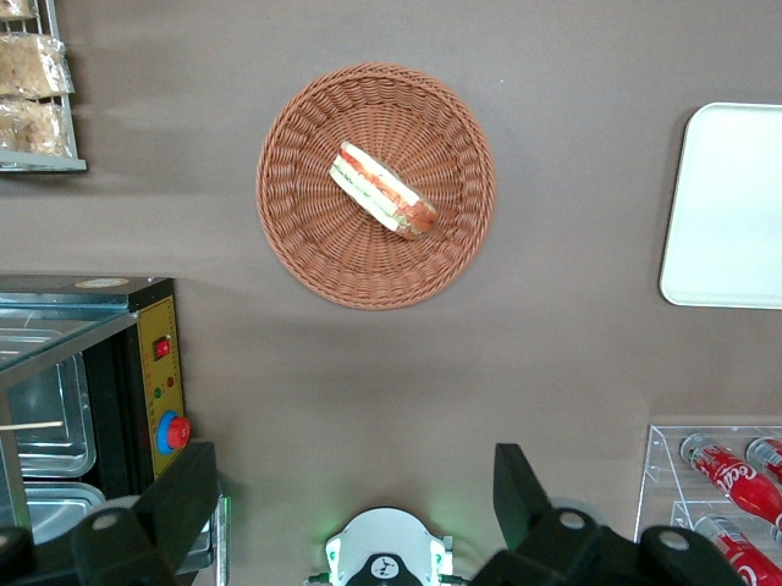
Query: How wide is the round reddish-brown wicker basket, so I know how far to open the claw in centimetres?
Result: 29.1
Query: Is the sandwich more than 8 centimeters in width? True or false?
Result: false
